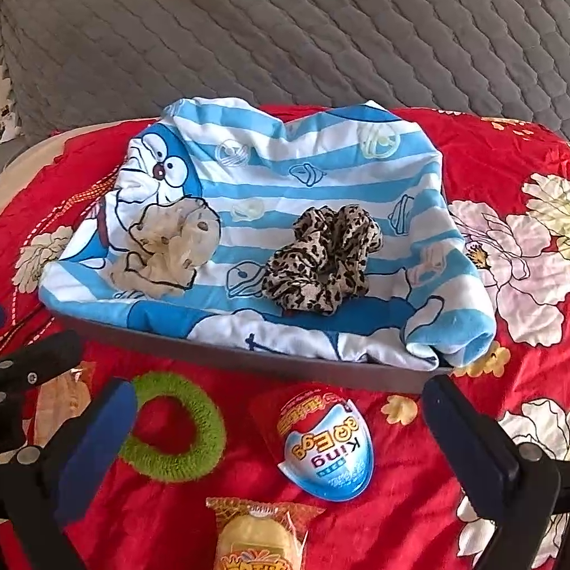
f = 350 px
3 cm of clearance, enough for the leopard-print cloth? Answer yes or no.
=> No.
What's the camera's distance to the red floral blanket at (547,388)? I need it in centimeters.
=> 16.8 cm.
